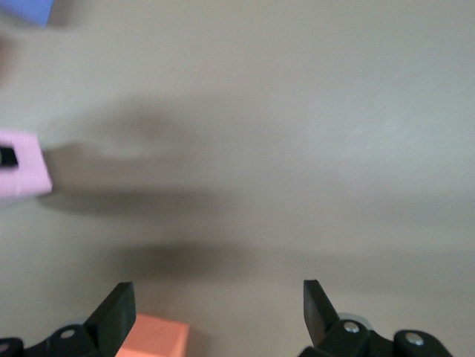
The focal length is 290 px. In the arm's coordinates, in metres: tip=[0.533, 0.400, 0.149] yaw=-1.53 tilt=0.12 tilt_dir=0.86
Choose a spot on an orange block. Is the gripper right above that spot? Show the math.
Orange block: at (154, 336)
Spot straight below the gripper: (239, 230)
Error right in the image ≈ -0.085 m
Error up in the image ≈ -0.104 m
Image right, in the arm's axes = (cos(yaw), sin(yaw)) = (cos(-1.53), sin(-1.53)) = (0.041, -0.999)
Image up, in the arm's axes = (-sin(yaw), cos(yaw)) = (0.999, 0.041)
Move = error right × image right + error up × image up = -0.085 × (0.041, -0.999) + (-0.104) × (0.999, 0.041) = (-0.107, 0.081) m
Target = tip + move = (0.533, 0.400) + (-0.107, 0.081) = (0.426, 0.481) m
Length of the move = √((-0.107)² + 0.081²) = 0.134 m
Lined up (within 0.02 m)? 0.134 ≥ 0.02, so no
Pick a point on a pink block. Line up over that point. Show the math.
Pink block: at (27, 180)
Spot straight below the gripper: (239, 230)
Error right in the image ≈ -0.204 m
Error up in the image ≈ 0.056 m
Image right, in the arm's axes = (cos(yaw), sin(yaw)) = (cos(-1.53), sin(-1.53)) = (0.041, -0.999)
Image up, in the arm's axes = (-sin(yaw), cos(yaw)) = (0.999, 0.041)
Move = error right × image right + error up × image up = -0.204 × (0.041, -0.999) + 0.056 × (0.999, 0.041) = (0.048, 0.206) m
Target = tip + move = (0.533, 0.400) + (0.048, 0.206) = (0.581, 0.606) m
Length of the move = √(0.048² + 0.206²) = 0.212 m
Lined up before moving (within 0.02 m)? 0.212 ≥ 0.02, so no
